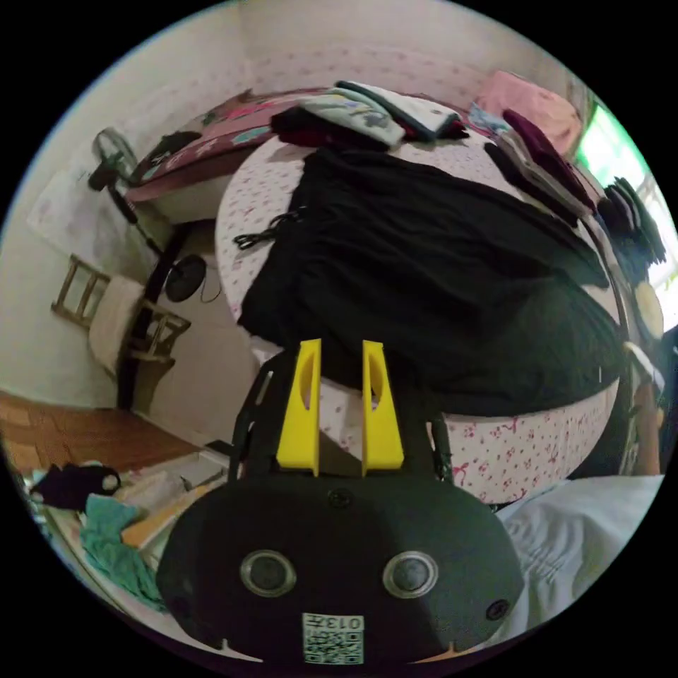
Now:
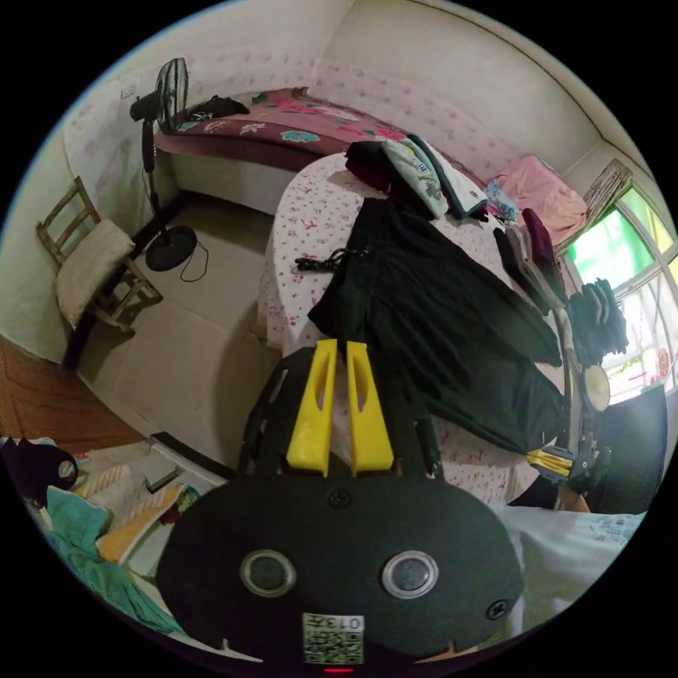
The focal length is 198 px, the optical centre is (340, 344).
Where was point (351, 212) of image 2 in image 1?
[291, 180]
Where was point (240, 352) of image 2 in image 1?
hidden
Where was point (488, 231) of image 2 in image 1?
[475, 147]
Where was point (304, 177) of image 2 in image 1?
[243, 170]
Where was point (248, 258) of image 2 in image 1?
hidden
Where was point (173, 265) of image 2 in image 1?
[191, 292]
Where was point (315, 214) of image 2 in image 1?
[253, 198]
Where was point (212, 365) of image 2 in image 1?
[248, 369]
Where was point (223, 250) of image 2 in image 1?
hidden
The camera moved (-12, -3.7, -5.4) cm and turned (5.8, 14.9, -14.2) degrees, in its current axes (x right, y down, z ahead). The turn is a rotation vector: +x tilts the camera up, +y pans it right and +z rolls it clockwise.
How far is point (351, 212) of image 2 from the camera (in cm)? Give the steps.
Match in image 1: (291, 180)
Lens distortion: too large to triangulate
Depth by eye ≈ 36.3 cm
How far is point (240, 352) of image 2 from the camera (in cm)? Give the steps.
Match in image 1: hidden, so can't triangulate
Depth by eye ≈ 94.0 cm
